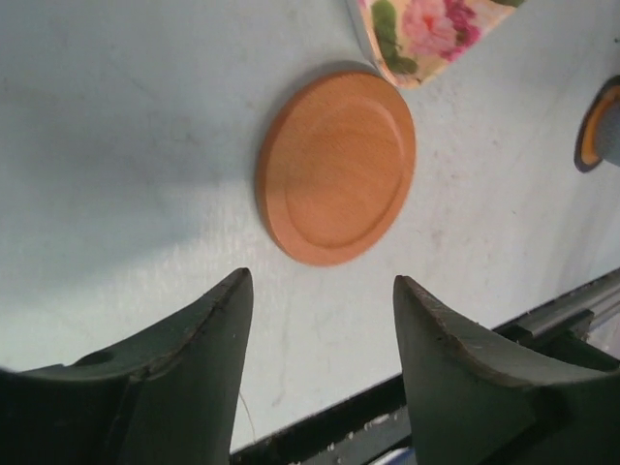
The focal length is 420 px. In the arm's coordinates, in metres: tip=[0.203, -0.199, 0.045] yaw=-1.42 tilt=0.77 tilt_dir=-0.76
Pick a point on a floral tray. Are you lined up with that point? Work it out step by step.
Floral tray: at (422, 31)
Where the gripper would land if lowered straight down: (260, 240)
Offset right in the picture ≈ 0.088 m
Offset up in the picture ≈ 0.083 m
Picture right, in the arm's axes = (cos(yaw), sin(yaw)) = (cos(-1.42), sin(-1.42)) = (0.150, -0.989)
Picture up, in the arm's axes = (-sin(yaw), cos(yaw)) = (0.989, 0.150)
Move = offset right · picture right + offset up · picture up = 0.088 · (0.150, -0.989) + 0.083 · (0.989, 0.150) = (0.095, -0.075) m
New position = tip + move = (0.203, -0.199) + (0.095, -0.075) = (0.298, -0.274) m
Length of the move = √(0.095² + (-0.075)²) = 0.121 m
Lined up (within 0.02 m)? 0.121 ≥ 0.02, so no
